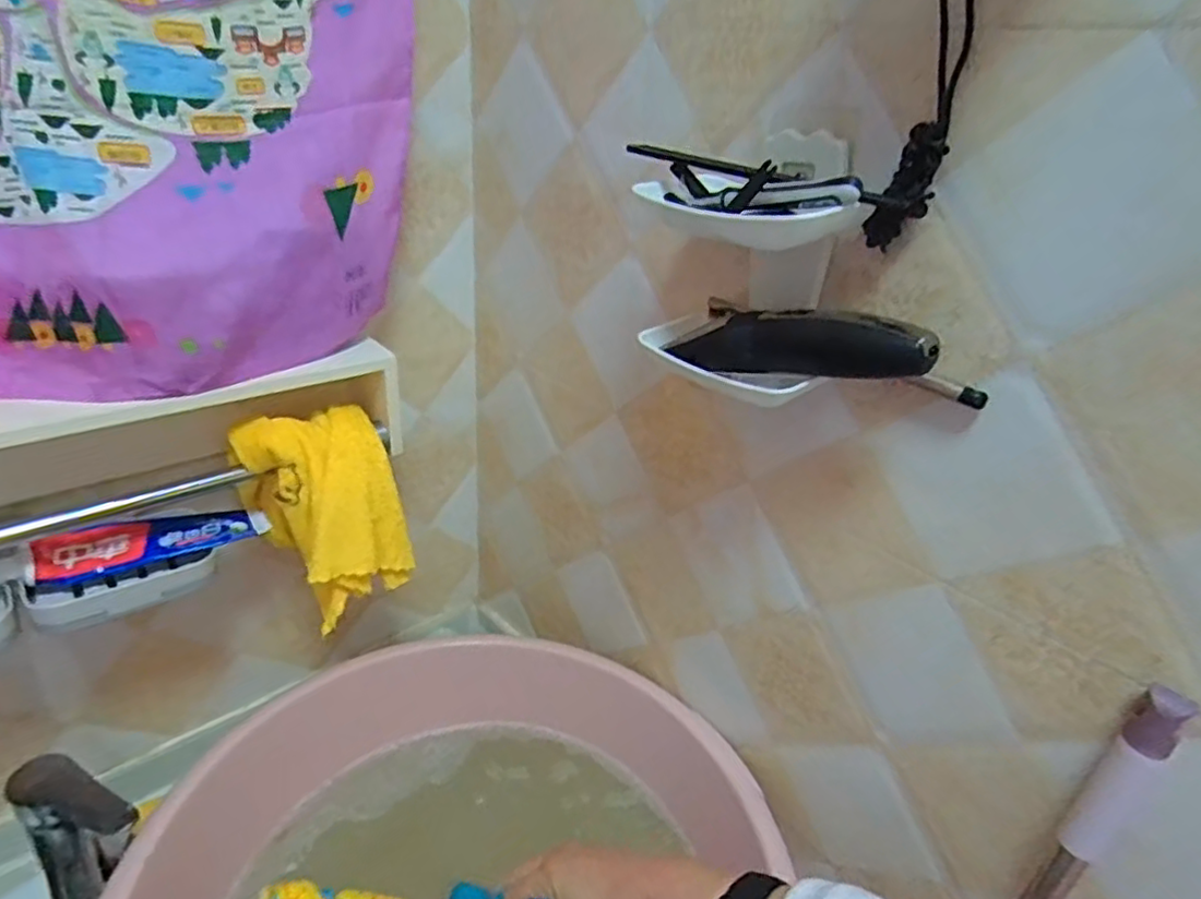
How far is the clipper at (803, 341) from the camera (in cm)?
40.0
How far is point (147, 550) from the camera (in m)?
0.545
